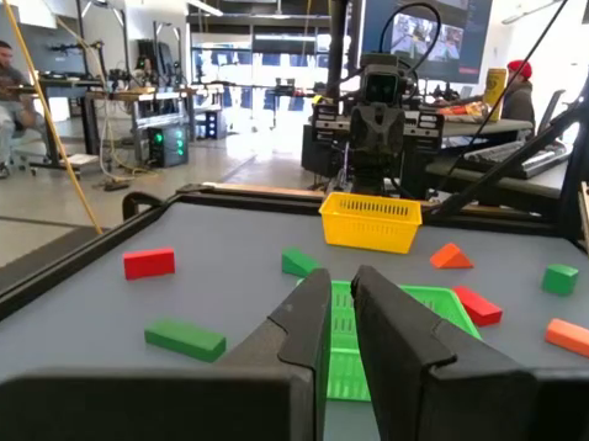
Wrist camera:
- Is the red block located at x=149, y=262 positioned less than 20 cm from the arm's fingertips? Reply YES or NO.
- NO
- how far forward must the claw go to be level with the orange bar located at x=571, y=336
Round it. Tell me briefly.
- Looks like 24 cm.
- need to line up on the orange bar located at x=571, y=336, how much each way
Round it. Answer in a sentence.
- Correction is 26 cm right and 19 cm down.
- Could you work out how far sideways the hand must move to line up with the green block located at x=300, y=264? Round it. Tell me briefly.
- Looks like 2 cm left.
- Give me the range from the camera to the green block located at x=300, y=264. Round it. Tell me briefly.
- Depth: 52 cm.
